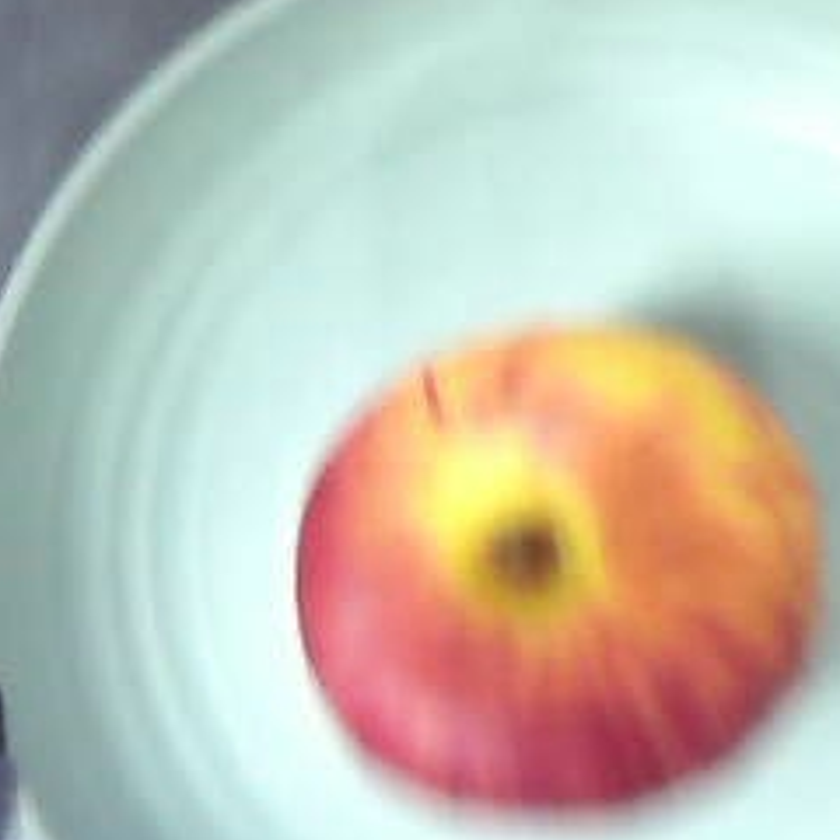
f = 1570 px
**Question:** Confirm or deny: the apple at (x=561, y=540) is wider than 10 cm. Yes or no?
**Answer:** no

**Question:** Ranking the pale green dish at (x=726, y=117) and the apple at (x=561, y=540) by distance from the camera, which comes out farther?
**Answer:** pale green dish

